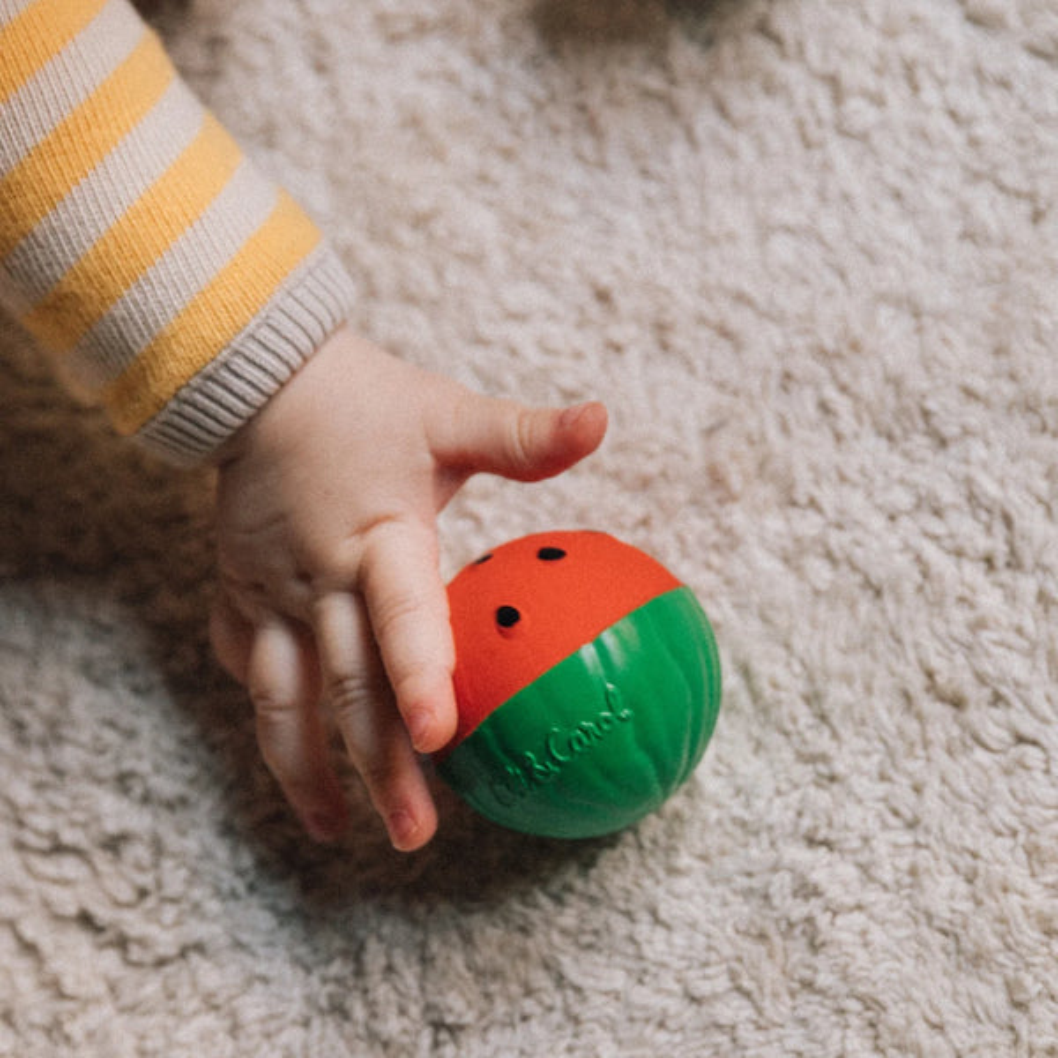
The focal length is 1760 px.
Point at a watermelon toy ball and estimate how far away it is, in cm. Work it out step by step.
Pixel: (577, 685)
Opposite edges: (566, 836), (584, 533)
Apparent size = √((584 − 566)² + (836 − 533)²) = 304 px
Physical size ≈ 5.7 cm
Depth = focal length × physical size / apparent size = 1760 × 5.7 / 304 = 33.0 cm
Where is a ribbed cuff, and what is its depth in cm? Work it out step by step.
Pixel: (253, 364)
Opposite edges: (161, 455), (344, 270)
Apparent size = √((344 − 161)² + (455 − 270)²) = 260 px
Physical size ≈ 5.2 cm
Depth = focal length × physical size / apparent size = 1760 × 5.2 / 260 = 35.2 cm
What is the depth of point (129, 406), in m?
0.355
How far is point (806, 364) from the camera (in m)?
0.398
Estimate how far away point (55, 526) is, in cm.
39.8
